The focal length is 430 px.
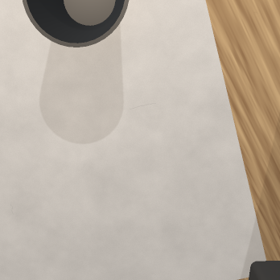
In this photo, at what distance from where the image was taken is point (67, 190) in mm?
456

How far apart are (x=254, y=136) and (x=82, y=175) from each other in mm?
179

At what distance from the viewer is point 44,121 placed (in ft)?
1.431

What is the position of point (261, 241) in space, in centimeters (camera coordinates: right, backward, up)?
(13.0, -47.3, -11.0)

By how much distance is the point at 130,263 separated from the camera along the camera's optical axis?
0.479 meters

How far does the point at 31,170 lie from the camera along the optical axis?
0.450 meters

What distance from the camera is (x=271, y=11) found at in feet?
1.356

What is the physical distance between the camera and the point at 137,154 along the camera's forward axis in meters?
0.446

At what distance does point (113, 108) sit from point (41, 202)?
0.131 meters

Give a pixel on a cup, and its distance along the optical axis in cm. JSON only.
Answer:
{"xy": [76, 2], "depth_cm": 40.3}

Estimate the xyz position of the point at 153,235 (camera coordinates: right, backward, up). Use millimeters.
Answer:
(14, -470, -104)

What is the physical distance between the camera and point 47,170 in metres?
0.450

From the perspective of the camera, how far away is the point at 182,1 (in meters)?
0.408
